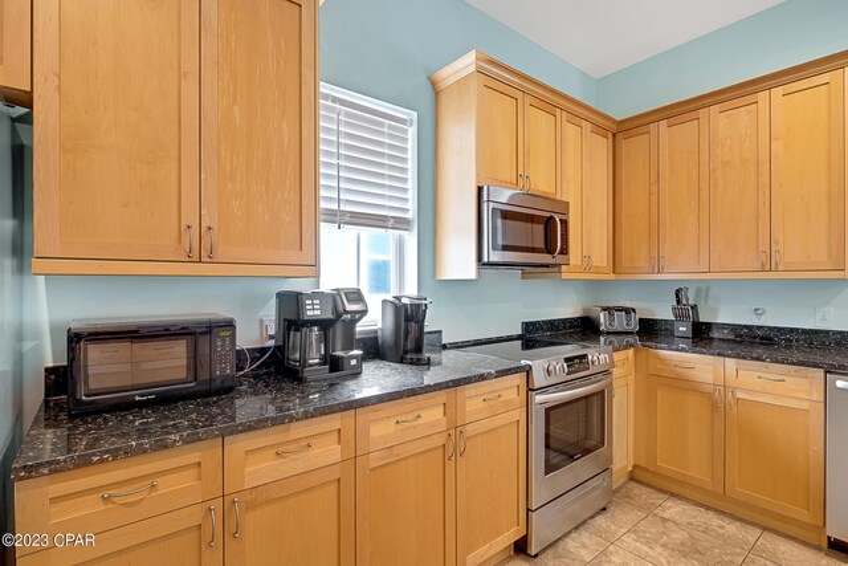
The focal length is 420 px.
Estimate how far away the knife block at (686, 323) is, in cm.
297.1
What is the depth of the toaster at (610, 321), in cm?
316.6
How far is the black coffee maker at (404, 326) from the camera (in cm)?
203.9
